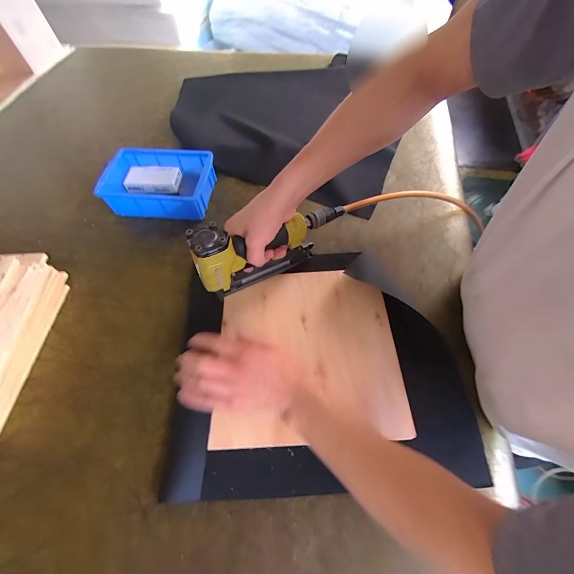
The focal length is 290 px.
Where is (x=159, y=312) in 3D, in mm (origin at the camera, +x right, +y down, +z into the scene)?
(-213, 42, 481)

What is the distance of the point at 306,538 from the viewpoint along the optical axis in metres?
0.341

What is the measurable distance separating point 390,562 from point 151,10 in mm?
2260

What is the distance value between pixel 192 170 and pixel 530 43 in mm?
539

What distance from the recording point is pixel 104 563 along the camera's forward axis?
331mm

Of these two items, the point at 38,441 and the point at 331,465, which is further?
the point at 38,441

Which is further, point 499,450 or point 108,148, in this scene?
point 108,148

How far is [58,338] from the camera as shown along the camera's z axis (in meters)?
0.458

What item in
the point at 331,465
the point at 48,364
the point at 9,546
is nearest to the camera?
the point at 331,465

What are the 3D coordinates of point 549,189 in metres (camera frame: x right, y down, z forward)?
(0.218, -0.081, 0.240)

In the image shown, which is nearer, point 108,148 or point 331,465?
point 331,465

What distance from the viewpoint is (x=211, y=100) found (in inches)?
28.27

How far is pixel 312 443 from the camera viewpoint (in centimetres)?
32.0

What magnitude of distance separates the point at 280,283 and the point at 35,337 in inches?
15.35

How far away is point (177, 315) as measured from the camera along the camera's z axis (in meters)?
0.479

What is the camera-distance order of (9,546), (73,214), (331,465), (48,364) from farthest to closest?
(73,214), (48,364), (9,546), (331,465)

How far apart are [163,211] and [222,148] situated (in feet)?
0.683

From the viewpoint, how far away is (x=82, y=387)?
41.6cm

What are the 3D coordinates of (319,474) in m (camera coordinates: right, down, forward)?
(0.041, 0.236, 0.363)

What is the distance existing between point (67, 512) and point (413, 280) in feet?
1.916

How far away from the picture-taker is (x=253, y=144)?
65.0cm

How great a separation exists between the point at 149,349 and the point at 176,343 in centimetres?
4.0

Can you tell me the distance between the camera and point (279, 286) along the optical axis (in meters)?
0.496
